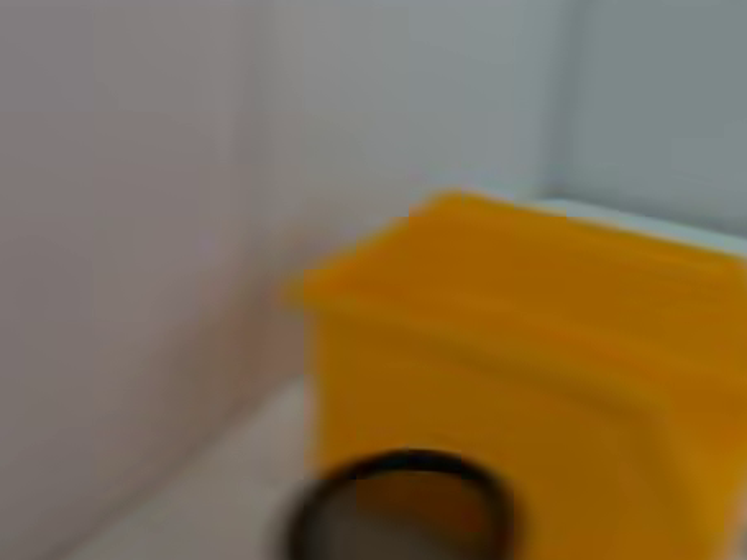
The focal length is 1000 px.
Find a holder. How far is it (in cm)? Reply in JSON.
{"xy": [401, 537], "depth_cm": 37.7}
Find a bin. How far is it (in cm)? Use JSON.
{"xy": [547, 371], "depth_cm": 40.7}
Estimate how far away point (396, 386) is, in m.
0.452
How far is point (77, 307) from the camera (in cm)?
43.0
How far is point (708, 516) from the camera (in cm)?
39.8
